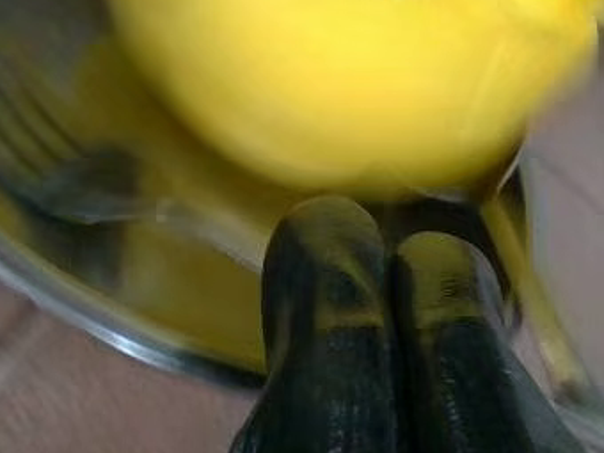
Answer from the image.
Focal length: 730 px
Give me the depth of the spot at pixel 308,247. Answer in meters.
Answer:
0.084
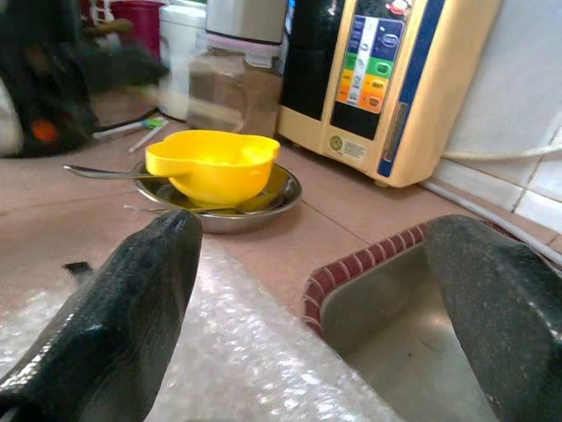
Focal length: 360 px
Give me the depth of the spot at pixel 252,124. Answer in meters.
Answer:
0.507
